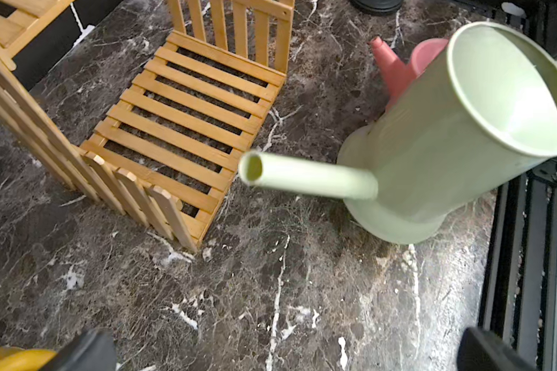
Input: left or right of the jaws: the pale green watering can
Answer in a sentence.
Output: The side of the gripper that the pale green watering can is on is the right.
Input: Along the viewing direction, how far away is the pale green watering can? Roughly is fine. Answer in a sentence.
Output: The depth of the pale green watering can is 244 mm.
